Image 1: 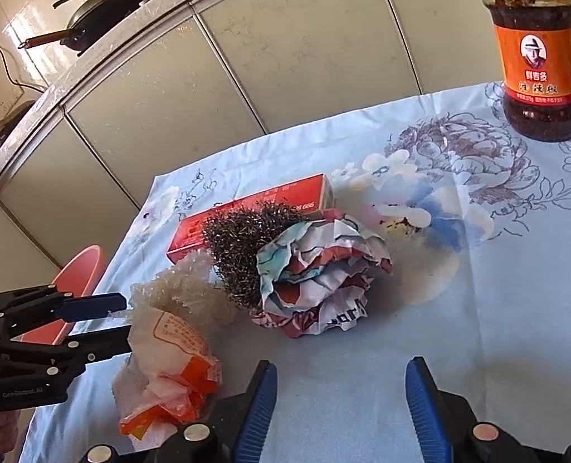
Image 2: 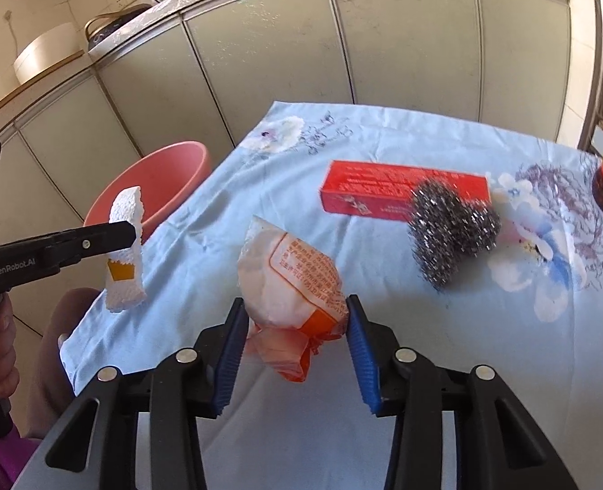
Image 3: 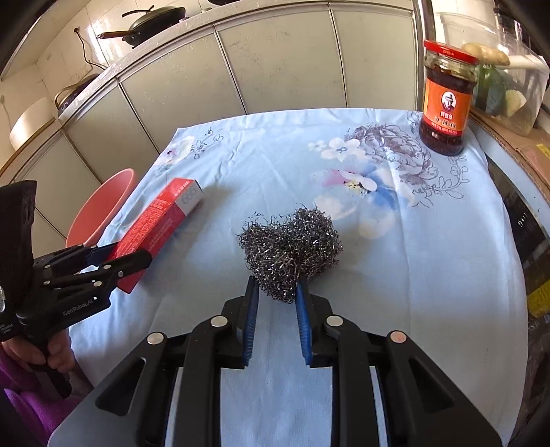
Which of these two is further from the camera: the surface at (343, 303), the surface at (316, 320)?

The surface at (343, 303)

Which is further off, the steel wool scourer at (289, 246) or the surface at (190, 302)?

The surface at (190, 302)

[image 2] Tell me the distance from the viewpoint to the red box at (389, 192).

19.8 cm

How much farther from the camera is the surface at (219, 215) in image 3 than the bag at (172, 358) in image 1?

4.9 cm

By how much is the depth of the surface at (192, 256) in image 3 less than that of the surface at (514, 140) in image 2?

3.0 cm

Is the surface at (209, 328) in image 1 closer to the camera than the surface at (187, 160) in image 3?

Yep

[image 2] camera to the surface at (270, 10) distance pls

50.1 cm

